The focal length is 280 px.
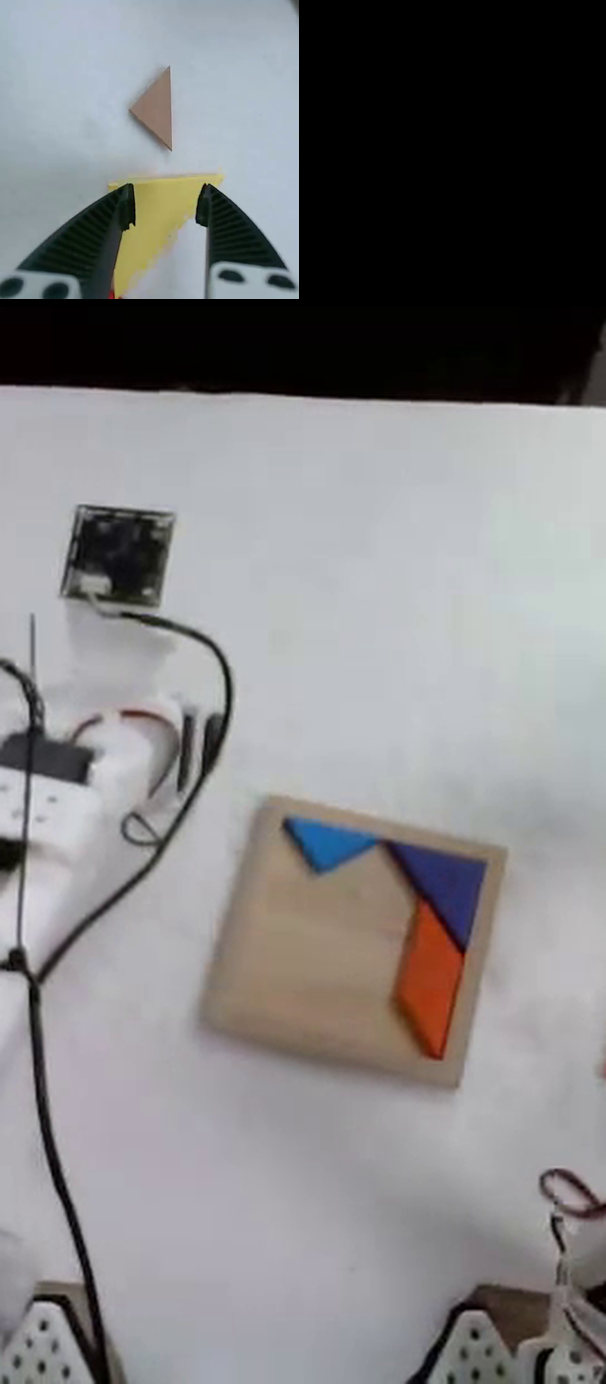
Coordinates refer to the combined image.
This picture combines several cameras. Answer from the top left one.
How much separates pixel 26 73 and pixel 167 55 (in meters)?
0.084

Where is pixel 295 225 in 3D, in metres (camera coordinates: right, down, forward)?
(0.089, 0.046, 0.171)

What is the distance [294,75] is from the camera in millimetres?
165

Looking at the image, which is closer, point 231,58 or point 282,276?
point 282,276

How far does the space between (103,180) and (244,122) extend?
9.2 cm

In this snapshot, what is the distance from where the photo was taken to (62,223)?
17.5cm

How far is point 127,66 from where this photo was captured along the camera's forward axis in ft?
0.549

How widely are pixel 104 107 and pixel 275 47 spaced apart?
0.107 m

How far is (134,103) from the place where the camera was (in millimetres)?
168

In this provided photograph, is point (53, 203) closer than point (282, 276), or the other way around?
point (282, 276)

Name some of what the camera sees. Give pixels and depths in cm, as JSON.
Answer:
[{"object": "yellow triangle", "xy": [157, 215], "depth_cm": 16.7}, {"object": "small tan triangle", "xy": [157, 111], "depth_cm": 16.2}]

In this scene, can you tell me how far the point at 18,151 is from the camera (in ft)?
0.564

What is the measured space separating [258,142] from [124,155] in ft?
0.267

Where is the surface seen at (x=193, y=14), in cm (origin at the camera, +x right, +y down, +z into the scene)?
(2.6, -7.9, 16.5)

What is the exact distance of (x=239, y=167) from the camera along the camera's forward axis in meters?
0.169

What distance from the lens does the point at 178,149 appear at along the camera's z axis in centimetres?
16.9

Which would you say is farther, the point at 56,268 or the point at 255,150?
the point at 255,150

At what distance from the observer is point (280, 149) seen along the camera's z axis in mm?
168
